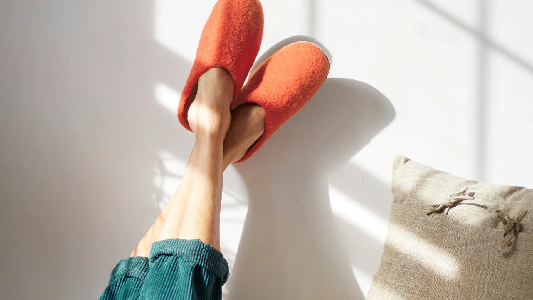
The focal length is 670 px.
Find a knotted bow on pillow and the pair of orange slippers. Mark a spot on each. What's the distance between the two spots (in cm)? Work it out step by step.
Knotted bow on pillow: pixel (450, 201), depth ≈ 110.0 cm
Pair of orange slippers: pixel (240, 55), depth ≈ 116.5 cm
Difference across the image ≈ 43.1 cm
Depth difference = 116.5 - 110.0 = 6.5 cm
Distance = √(difference across the image² + depth difference²) = √(43.1² + 6.5²) = 43.6 cm
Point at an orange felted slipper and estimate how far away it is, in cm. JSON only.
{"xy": [226, 43], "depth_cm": 114.4}
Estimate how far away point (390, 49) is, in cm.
123.1
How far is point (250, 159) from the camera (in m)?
1.239
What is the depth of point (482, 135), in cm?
124.4
